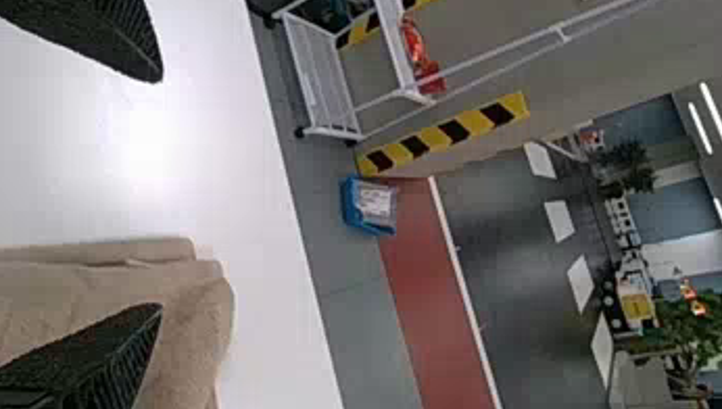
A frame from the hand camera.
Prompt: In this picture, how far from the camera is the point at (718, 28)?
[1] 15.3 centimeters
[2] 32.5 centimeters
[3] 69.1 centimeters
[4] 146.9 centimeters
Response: 4

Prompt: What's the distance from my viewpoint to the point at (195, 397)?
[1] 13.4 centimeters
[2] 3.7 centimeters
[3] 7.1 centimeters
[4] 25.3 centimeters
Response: 4

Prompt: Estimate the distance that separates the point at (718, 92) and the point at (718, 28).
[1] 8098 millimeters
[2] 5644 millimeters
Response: 1

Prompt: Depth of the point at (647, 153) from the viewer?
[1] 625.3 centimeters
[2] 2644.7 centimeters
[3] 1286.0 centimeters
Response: 3

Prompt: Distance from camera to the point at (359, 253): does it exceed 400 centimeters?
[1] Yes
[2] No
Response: 2

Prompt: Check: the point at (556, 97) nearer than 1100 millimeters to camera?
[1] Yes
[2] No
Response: 2

